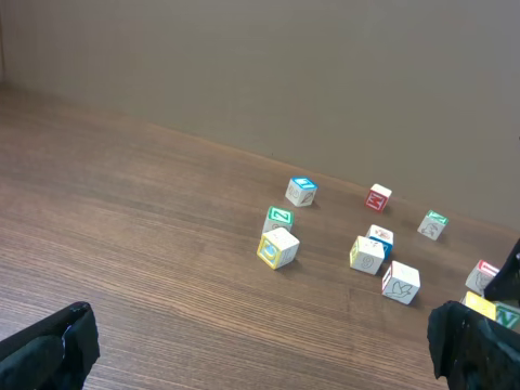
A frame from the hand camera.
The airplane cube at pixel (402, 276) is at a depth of 37.5 cm.
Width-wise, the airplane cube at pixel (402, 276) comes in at 3.7 cm.
